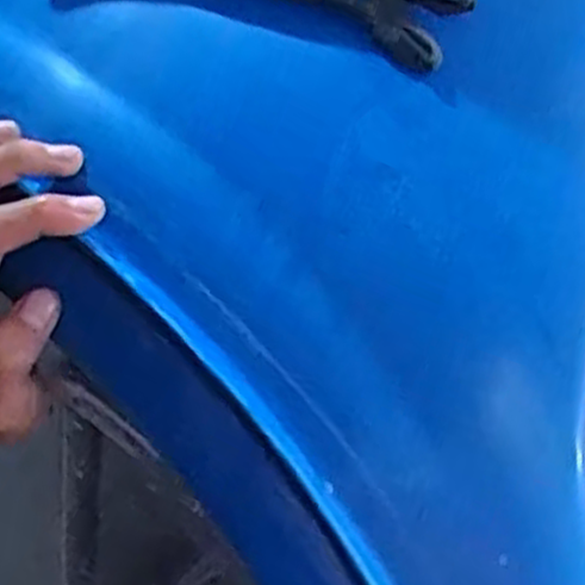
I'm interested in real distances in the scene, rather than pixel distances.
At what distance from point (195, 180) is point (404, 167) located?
0.255ft

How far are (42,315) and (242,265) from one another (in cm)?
8.1

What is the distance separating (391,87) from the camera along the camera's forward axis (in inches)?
13.01

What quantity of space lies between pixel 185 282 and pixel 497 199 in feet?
0.382

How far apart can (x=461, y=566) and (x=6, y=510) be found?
34.5 cm

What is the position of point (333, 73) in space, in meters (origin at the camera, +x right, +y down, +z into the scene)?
(0.015, -0.083, 0.340)

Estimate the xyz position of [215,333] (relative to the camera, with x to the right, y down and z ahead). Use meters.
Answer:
(-0.027, 0.014, 0.315)

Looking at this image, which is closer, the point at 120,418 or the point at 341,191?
the point at 341,191

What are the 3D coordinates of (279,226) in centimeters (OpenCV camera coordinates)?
(-0.5, -2.4, 32.3)

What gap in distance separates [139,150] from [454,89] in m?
0.121

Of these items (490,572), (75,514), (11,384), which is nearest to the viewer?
(490,572)

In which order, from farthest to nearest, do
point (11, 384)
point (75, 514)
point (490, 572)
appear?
point (75, 514) > point (11, 384) > point (490, 572)

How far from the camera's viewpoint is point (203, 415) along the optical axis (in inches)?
12.72

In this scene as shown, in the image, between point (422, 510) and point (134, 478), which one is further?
point (134, 478)

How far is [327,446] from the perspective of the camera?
30.2cm

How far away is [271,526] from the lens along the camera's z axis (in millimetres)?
316

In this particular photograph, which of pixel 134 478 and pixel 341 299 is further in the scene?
pixel 134 478

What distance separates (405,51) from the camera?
1.098 feet

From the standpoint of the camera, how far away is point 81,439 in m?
0.385

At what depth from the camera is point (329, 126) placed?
1.089 feet

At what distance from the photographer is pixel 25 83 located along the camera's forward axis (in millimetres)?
372

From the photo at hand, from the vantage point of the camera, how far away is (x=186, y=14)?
366 mm

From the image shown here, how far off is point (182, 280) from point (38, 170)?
7.3 cm
